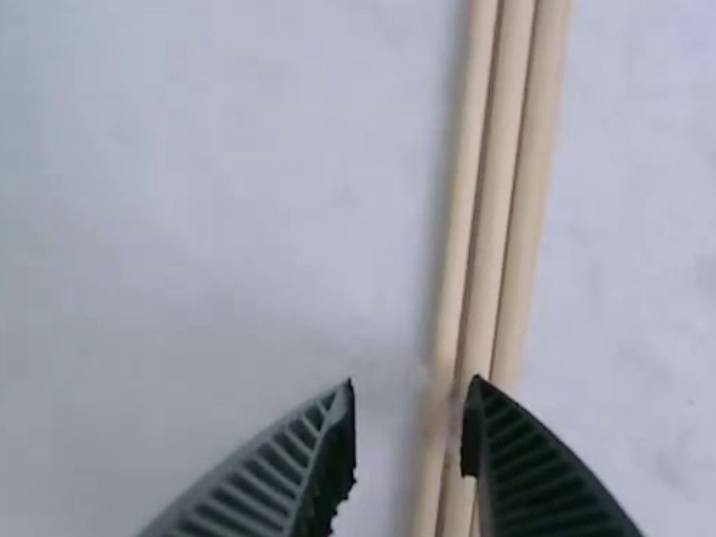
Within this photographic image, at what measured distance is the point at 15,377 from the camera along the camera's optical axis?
5.99 inches

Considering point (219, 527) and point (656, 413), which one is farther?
point (656, 413)

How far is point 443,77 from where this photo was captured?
0.430 ft

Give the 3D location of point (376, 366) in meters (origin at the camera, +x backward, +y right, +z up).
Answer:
(-0.146, 0.004, -0.022)

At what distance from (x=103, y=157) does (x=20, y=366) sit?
0.053 meters

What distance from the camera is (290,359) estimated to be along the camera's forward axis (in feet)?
0.481

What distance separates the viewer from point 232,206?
0.460 ft

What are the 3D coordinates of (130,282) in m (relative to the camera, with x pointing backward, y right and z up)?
(-0.146, -0.050, -0.003)

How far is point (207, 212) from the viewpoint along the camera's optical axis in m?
0.141

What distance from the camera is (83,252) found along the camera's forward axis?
0.475 feet

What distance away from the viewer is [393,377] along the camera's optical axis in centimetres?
14.6

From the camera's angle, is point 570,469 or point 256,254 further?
point 256,254

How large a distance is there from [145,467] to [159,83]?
88 mm

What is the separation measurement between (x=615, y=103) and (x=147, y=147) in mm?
95

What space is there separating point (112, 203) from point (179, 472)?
6.4 cm

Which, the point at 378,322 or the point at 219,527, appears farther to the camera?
the point at 378,322

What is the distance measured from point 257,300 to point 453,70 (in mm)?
64

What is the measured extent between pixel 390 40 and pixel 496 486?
3.38 inches

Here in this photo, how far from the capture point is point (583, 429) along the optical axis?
0.143 m

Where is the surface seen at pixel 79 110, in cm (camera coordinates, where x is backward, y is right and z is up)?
(-13.8, -5.8, 3.3)

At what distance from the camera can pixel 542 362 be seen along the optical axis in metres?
0.140
